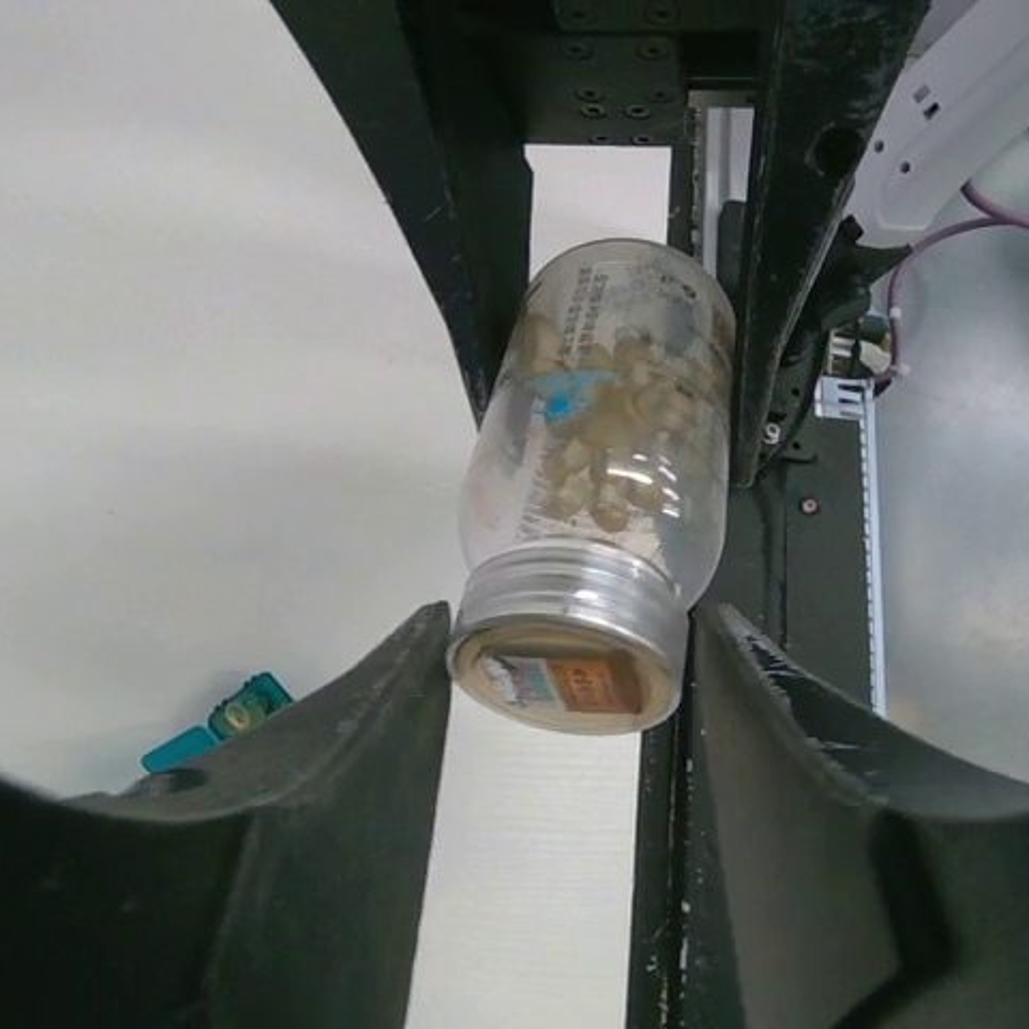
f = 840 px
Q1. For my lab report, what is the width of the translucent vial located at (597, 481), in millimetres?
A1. 48 mm

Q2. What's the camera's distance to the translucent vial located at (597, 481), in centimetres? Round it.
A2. 14 cm

